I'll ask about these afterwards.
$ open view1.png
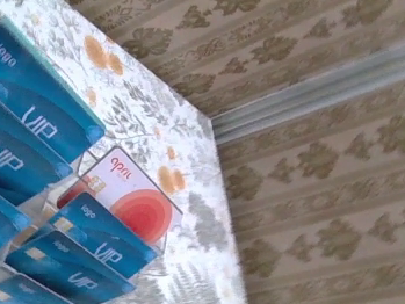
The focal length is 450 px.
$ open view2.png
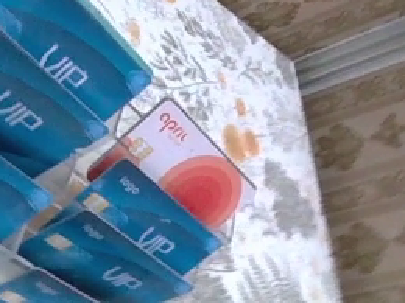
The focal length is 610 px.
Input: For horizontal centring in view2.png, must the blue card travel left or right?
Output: right
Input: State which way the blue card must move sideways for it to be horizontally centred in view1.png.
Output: right
